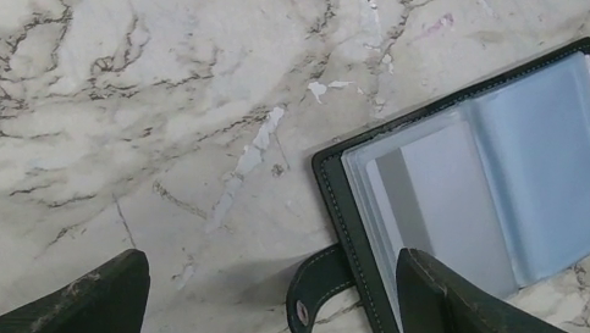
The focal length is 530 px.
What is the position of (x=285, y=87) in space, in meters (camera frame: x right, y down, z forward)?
(-0.004, -0.033, 0.222)

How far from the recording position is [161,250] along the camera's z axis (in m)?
0.211

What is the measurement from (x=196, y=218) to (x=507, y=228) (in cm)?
14.4

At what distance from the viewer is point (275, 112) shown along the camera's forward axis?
0.221 metres

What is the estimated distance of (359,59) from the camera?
231mm

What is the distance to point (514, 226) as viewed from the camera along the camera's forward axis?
0.248 metres

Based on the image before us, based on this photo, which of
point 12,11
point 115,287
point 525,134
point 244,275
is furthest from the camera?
point 525,134

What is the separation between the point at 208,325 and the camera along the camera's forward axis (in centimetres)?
21.8

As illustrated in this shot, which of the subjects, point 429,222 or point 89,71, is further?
point 429,222

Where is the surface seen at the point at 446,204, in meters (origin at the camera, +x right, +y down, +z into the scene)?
(0.068, 0.017, 0.235)

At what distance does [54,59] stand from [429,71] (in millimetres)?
155

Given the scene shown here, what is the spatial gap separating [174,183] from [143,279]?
7.6 centimetres

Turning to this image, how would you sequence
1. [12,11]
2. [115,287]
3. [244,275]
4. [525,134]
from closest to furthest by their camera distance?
[115,287] → [12,11] → [244,275] → [525,134]

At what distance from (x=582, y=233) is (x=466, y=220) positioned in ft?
0.219

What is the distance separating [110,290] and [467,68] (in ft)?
0.630

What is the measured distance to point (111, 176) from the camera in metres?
0.204

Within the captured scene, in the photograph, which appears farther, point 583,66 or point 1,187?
point 583,66

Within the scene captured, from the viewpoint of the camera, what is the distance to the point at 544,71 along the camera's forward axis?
0.247 m

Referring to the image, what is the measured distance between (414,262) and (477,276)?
0.127 meters

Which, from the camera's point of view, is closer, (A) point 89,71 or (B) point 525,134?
(A) point 89,71

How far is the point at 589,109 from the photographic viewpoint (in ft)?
0.843

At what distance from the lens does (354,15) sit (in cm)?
22.9

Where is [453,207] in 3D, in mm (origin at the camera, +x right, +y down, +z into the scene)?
(71, 19, 237)
